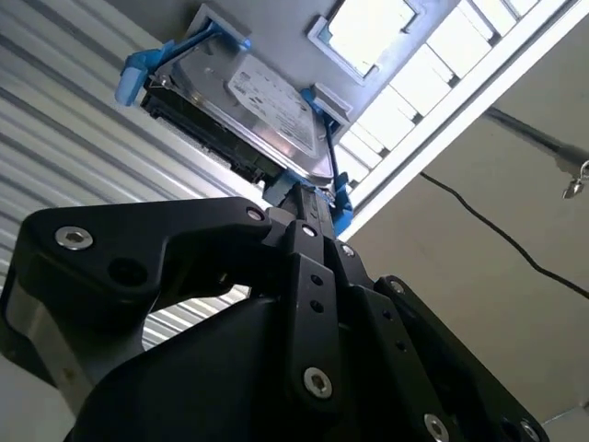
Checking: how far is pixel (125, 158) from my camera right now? 0.328 meters.
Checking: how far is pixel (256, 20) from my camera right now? 0.263 meters.
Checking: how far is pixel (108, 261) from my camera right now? 0.071 meters.
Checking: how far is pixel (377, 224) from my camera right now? 1.337 meters.
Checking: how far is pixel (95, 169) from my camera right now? 0.334 meters.
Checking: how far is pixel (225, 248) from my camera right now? 0.104 meters.
